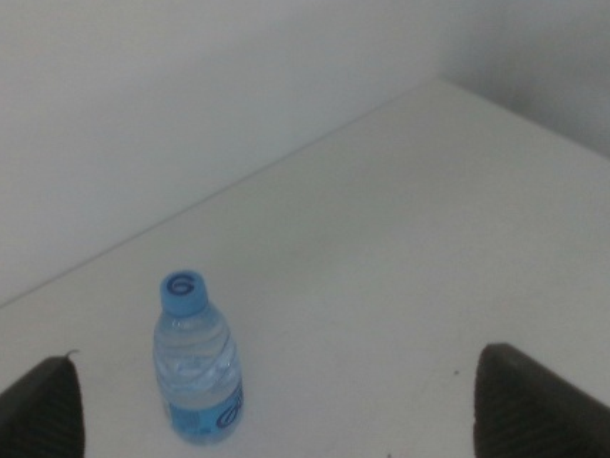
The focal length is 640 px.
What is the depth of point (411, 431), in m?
0.531
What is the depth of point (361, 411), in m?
0.547
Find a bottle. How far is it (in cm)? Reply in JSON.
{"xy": [194, 351], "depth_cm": 45.7}
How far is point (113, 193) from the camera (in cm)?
67.4
